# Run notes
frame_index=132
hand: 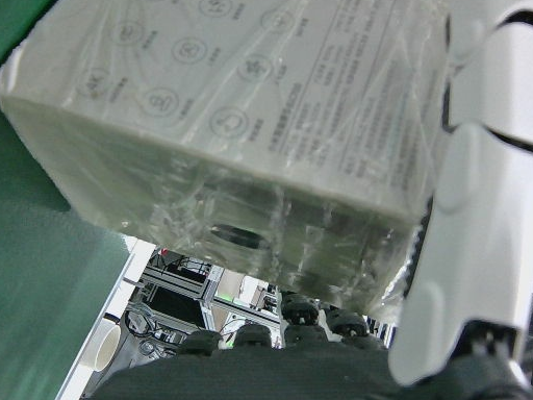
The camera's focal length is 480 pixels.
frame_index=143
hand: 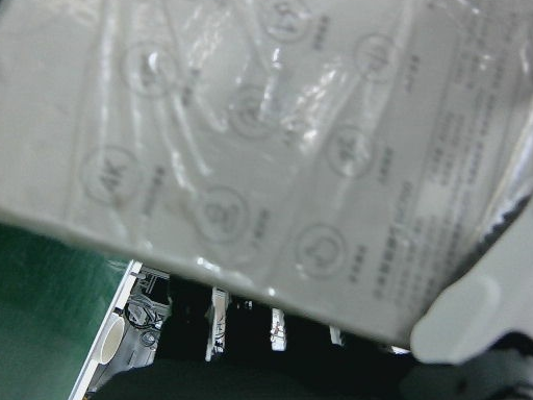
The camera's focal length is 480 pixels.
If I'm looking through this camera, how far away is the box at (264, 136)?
9.0 cm
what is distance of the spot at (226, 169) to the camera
8.9 cm
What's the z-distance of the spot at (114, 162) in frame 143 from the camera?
8.7 cm
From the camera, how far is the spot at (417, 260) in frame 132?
8.6 cm
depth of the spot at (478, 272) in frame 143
8.5 cm
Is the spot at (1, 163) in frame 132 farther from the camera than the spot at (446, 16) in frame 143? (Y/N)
Y
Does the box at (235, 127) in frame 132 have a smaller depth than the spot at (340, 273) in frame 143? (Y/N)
N
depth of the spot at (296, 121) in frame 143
9.1 cm
